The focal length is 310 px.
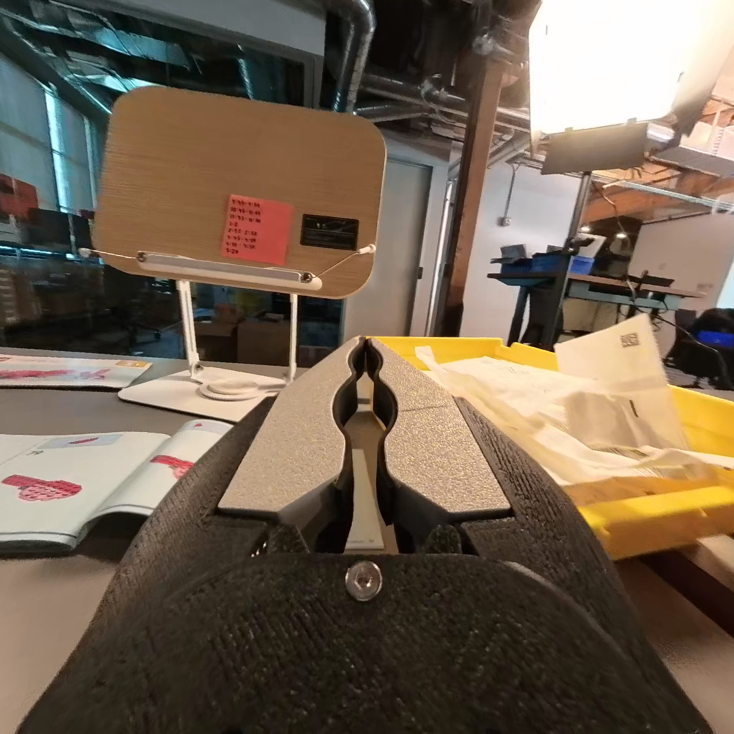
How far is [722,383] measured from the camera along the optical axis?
247.7 cm

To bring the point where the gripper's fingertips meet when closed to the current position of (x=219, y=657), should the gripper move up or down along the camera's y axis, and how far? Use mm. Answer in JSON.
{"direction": "down", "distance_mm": 54}

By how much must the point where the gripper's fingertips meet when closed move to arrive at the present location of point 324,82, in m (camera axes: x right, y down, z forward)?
(-0.397, -2.664, 2.744)

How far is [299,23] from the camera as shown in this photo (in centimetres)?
215.9

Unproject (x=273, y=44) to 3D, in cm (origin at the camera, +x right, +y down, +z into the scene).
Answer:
(-66.4, -229.6, 219.5)

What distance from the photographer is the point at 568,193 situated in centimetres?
482.7

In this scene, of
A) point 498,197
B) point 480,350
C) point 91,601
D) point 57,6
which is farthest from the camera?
point 498,197

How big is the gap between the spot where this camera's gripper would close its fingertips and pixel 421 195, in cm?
442.6

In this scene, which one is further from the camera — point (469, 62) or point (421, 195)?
point (421, 195)

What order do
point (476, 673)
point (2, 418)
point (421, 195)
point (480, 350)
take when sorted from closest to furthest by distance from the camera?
point (476, 673) < point (2, 418) < point (480, 350) < point (421, 195)

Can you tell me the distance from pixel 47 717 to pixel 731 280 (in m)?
7.038

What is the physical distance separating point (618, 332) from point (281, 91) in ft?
14.844

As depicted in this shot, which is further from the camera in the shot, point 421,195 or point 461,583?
point 421,195

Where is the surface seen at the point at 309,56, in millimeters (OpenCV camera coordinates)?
(-423, -2285, 2266)

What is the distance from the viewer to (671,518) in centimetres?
18.3

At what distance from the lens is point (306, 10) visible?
2144 millimetres

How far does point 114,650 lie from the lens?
4.6cm

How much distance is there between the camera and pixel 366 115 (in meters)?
3.092

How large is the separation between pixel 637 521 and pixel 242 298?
16.119ft

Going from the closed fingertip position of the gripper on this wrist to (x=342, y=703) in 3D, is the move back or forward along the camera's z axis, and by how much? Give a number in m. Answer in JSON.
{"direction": "back", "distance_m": 0.115}

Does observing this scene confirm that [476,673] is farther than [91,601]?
No

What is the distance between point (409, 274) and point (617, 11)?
12.534 feet

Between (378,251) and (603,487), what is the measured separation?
4158mm

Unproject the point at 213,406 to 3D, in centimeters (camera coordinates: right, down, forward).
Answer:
(-18.6, 4.7, 37.2)

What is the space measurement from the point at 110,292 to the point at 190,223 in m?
4.363

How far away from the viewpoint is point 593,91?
1.795 feet

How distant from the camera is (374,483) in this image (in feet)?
0.881
